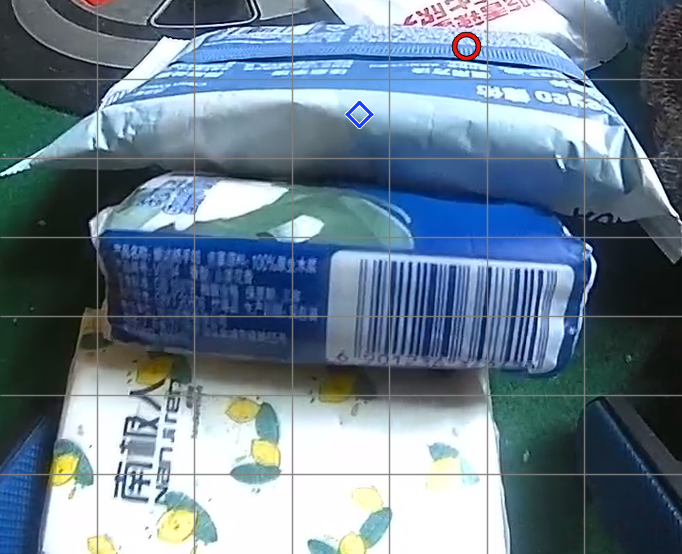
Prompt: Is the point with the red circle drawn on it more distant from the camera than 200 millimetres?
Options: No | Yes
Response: No

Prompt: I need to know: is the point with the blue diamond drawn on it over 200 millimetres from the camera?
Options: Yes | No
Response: No

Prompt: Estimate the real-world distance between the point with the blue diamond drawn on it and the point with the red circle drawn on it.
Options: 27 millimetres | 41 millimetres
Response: 41 millimetres

